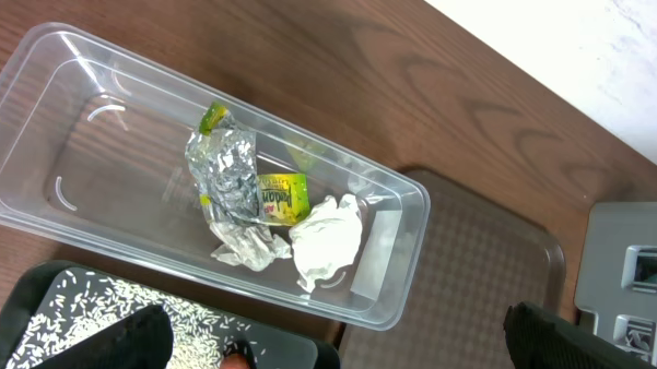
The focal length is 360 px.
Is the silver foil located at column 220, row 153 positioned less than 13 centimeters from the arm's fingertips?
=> no
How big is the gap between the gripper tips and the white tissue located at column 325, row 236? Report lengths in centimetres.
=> about 25.7 centimeters
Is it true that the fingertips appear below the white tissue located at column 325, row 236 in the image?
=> yes
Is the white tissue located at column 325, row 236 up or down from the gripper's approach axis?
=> down
